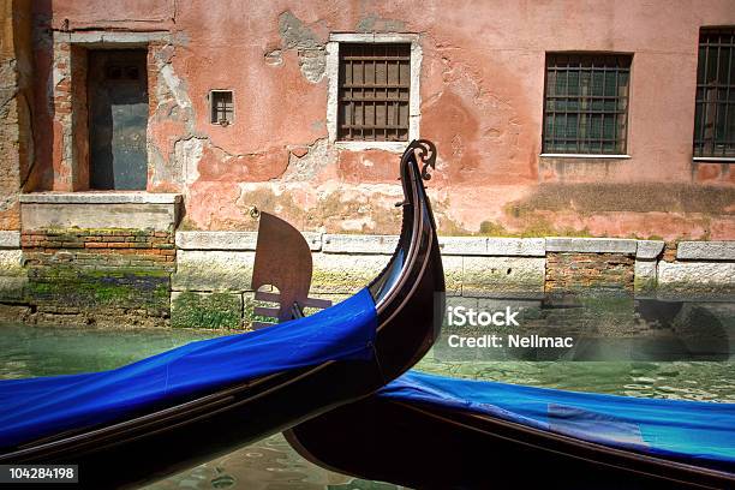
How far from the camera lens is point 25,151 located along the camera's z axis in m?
6.21

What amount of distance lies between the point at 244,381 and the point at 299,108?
13.5ft

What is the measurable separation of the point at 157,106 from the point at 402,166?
396 centimetres

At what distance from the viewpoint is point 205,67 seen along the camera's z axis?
20.3ft

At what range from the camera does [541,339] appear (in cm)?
599

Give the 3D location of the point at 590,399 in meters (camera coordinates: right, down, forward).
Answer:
(0.95, 0.66, 2.96)

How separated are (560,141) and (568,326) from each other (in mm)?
1644

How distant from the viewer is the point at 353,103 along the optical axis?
6172mm

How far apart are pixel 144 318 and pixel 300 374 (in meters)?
4.06

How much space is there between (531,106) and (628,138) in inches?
35.6

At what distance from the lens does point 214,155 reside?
6219mm

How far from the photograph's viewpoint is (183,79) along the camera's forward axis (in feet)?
20.3

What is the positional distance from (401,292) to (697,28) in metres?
4.68

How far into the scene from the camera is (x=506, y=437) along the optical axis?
257 centimetres

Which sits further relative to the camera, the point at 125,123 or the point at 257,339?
the point at 125,123

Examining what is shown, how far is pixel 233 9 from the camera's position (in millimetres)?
6129

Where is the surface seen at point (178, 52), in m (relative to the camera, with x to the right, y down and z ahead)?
(-1.69, -1.72, 6.18)

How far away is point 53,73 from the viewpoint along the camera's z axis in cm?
627

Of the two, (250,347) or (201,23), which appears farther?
(201,23)

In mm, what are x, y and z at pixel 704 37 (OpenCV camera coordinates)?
(2964, -1823, 6098)

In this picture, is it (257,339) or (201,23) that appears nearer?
(257,339)
